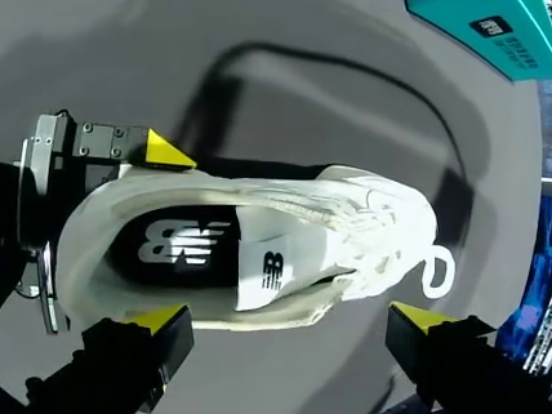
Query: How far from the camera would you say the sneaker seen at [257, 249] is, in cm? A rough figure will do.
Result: Looks like 12 cm.
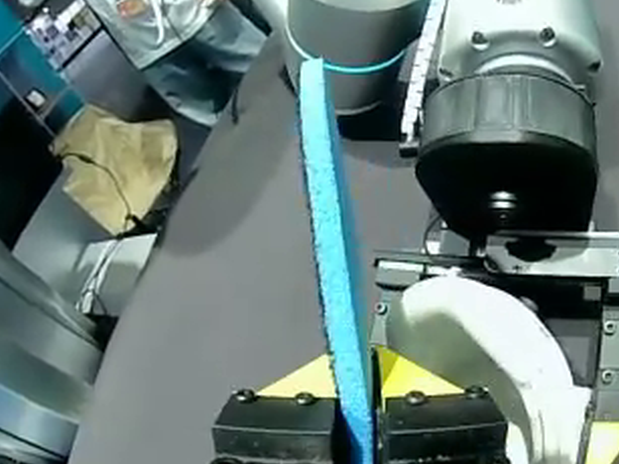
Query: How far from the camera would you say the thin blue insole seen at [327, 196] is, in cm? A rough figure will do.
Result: Looks like 9 cm.
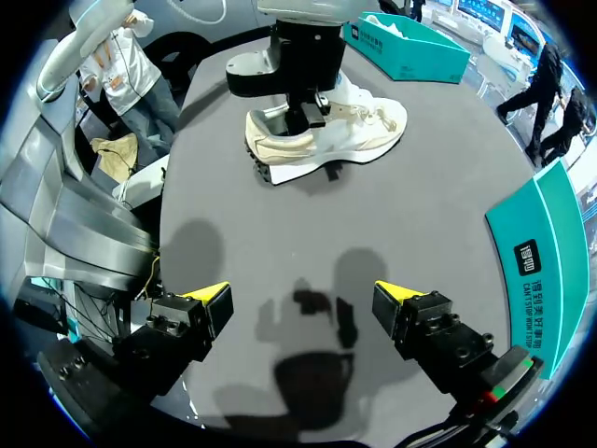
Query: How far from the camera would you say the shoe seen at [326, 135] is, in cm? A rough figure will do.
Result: Looks like 26 cm.
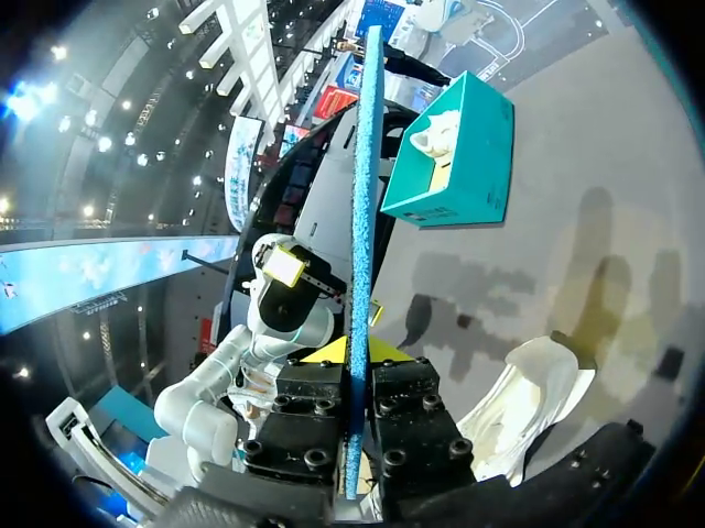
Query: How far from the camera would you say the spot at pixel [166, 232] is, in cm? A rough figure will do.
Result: Looks like 443 cm.
